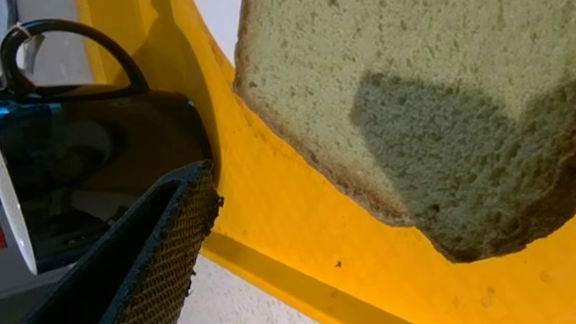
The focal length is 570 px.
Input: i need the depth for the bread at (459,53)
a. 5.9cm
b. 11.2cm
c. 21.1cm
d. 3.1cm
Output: b
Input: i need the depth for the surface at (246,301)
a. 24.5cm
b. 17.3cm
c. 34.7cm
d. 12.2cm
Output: c
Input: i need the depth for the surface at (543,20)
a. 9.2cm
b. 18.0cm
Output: a
